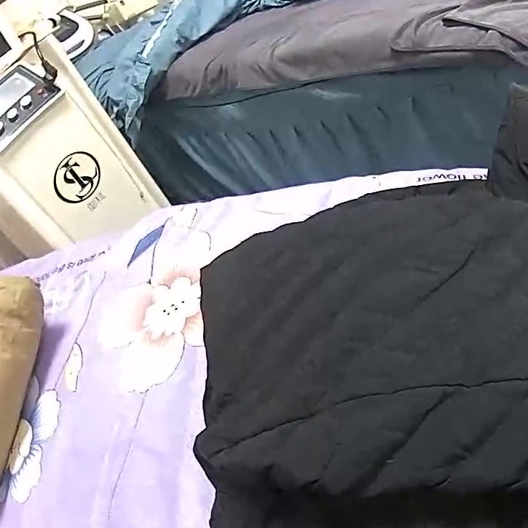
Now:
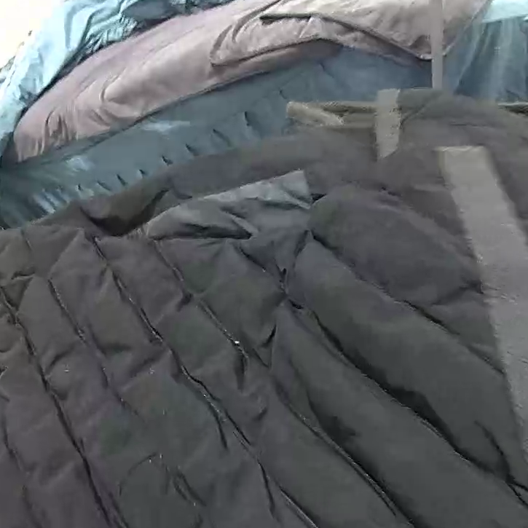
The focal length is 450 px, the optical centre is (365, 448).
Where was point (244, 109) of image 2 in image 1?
[412, 95]
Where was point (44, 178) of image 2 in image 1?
[189, 119]
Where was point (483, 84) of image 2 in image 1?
out of view
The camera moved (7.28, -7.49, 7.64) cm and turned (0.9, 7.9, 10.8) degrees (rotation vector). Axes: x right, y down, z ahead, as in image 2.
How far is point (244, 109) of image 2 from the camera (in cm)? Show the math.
In image 1: (412, 95)
Lens distortion: too large to triangulate
Estimated depth ≈ 54.9 cm
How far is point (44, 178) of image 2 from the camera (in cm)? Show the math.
In image 1: (189, 119)
Lens distortion: too large to triangulate
Estimated depth ≈ 79.7 cm
